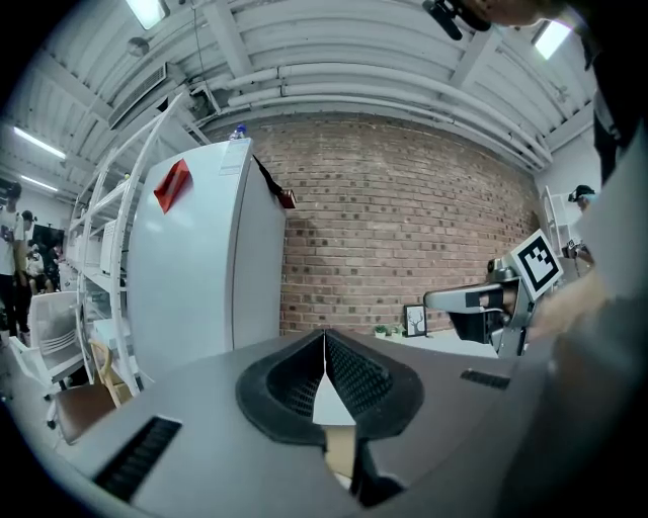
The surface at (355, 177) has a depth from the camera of 0.974 m.
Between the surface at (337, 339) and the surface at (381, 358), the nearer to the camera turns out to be the surface at (381, 358).
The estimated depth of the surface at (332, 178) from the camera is 0.978 m.
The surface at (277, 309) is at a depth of 0.804 m.
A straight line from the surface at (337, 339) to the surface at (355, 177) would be 1.095 m long.
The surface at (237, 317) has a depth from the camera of 0.383 m.
